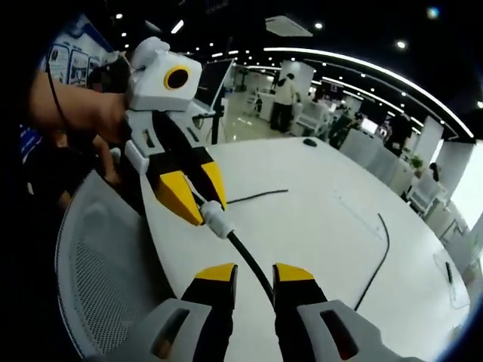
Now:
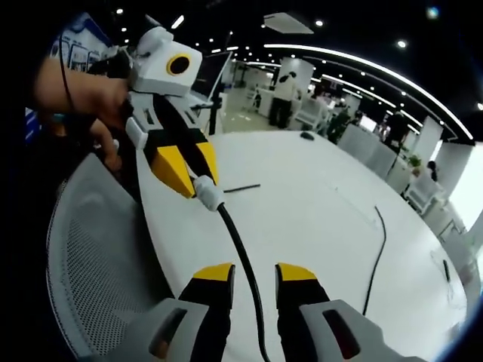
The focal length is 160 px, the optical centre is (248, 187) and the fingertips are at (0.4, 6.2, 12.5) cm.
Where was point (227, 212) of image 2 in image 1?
[237, 239]
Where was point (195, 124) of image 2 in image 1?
[198, 142]
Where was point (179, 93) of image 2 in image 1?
[180, 108]
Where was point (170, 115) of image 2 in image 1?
[172, 134]
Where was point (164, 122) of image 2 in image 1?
[165, 143]
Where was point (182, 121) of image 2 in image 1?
[185, 139]
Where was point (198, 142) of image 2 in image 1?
[203, 163]
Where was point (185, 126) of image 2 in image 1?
[188, 145]
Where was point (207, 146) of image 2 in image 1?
[212, 167]
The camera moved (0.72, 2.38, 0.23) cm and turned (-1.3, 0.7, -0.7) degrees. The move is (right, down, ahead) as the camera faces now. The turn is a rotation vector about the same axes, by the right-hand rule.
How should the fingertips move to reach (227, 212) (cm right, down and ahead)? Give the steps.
Same point in image 1: (237, 239)
Lens distortion: too large to triangulate
Depth by eye ≈ 12.2 cm
Right of the camera = (x − centre x) × depth ÷ focal length = (227 − 248) × 12.2 ÷ 160 = -1.6 cm
Down from the camera = (y − centre y) × depth ÷ focal length = (212 − 187) × 12.2 ÷ 160 = 1.9 cm
From the fingertips = (right, down, depth) − fingertips = (-1.6, 1.9, 12.2) − (0.4, 6.2, 12.5) = (-2.0, -4.3, -0.3) cm
Between the fingers? no
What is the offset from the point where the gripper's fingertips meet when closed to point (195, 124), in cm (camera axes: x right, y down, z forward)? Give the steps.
Same point in image 1: (198, 142)
Lens distortion: too large to triangulate
Depth by eye ≈ 16.0 cm
Right of the camera ≈ -5.9 cm
Down from the camera ≈ -7.0 cm
From the fingertips = (right, down, depth) − fingertips = (-5.9, -7.0, 16.0) − (0.4, 6.2, 12.5) = (-6.3, -13.2, 3.5) cm
Between the fingers? no
